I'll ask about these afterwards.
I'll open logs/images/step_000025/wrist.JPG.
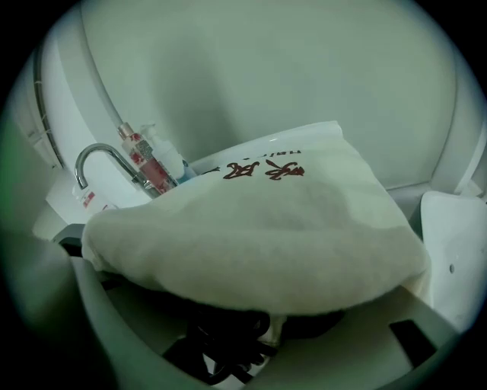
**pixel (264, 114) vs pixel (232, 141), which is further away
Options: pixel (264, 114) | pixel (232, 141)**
pixel (232, 141)

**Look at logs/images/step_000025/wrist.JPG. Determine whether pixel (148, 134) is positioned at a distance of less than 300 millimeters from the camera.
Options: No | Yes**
Yes

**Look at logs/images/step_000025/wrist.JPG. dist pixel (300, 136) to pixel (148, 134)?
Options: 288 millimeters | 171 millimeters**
288 millimeters

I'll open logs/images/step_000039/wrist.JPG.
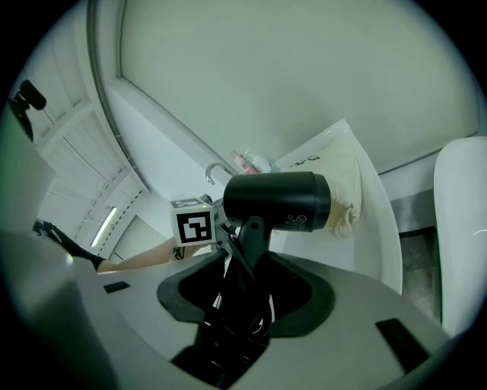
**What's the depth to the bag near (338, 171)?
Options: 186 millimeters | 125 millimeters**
186 millimeters

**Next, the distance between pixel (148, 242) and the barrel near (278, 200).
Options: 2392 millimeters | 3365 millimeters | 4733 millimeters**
4733 millimeters

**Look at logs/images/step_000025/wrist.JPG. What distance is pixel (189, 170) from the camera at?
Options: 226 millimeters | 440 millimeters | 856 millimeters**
226 millimeters

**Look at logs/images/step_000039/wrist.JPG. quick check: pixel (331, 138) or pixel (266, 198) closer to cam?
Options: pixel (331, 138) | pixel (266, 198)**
pixel (266, 198)

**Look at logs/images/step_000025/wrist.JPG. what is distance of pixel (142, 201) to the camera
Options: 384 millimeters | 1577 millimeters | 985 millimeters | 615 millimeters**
384 millimeters

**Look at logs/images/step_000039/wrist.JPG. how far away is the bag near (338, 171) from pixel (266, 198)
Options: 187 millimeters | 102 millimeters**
187 millimeters

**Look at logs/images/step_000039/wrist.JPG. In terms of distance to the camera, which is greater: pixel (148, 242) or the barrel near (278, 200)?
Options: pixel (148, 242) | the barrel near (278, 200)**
pixel (148, 242)

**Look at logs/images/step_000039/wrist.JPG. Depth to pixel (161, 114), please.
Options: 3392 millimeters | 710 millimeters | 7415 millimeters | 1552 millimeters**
710 millimeters

